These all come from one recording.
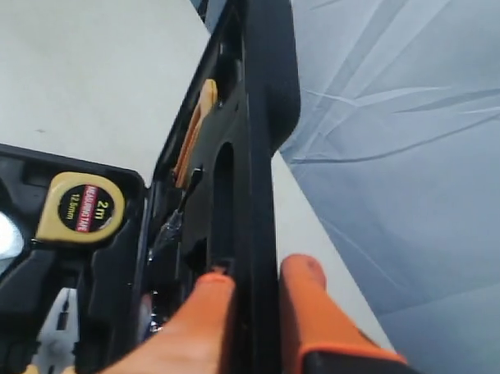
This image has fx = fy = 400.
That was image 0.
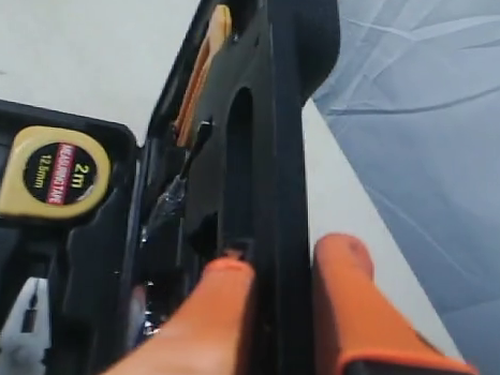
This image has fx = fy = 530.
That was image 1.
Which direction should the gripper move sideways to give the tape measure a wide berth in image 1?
right
